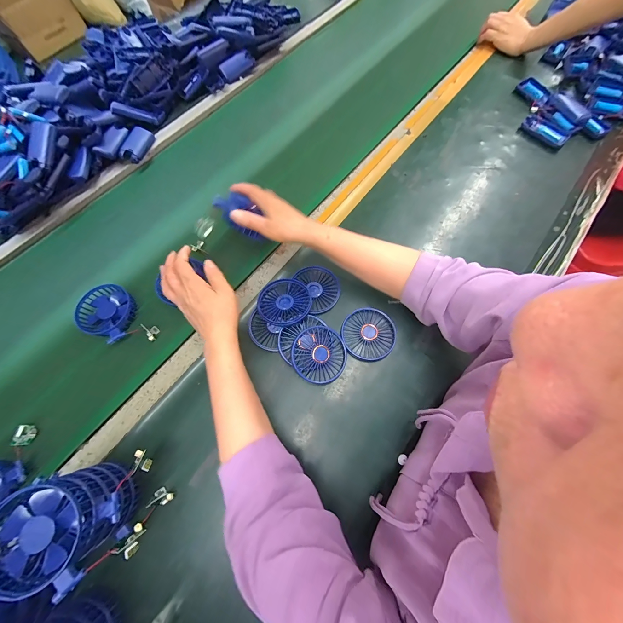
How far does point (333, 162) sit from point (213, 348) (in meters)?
0.683

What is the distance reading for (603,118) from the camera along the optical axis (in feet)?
1.938

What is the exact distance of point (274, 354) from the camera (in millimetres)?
441

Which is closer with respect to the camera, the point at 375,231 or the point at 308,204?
the point at 375,231

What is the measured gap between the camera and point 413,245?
0.524m

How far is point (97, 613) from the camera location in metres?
0.308

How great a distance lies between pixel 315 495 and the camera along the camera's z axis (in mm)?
314

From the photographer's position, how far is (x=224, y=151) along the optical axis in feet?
2.044

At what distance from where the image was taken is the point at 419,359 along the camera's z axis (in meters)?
0.445

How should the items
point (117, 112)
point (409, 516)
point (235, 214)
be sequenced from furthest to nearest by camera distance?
point (117, 112), point (235, 214), point (409, 516)

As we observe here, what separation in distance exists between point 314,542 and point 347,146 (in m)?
0.921

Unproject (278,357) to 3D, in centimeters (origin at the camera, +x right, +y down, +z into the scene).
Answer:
(-5.3, 7.3, 44.0)

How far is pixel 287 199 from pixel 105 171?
15.65 inches

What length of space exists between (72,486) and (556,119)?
1.028 meters

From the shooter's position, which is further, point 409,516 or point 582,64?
point 582,64

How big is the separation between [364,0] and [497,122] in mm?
609

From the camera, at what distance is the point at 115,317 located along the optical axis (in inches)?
18.13

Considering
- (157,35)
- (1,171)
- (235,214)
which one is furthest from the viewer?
(157,35)

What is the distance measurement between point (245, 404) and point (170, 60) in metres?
0.809

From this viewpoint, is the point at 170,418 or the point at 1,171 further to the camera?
the point at 1,171

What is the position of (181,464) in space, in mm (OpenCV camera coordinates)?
(-188, 221, 400)

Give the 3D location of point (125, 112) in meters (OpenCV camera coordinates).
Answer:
(-0.406, -0.434, 0.604)

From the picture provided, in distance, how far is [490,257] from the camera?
49.7 cm
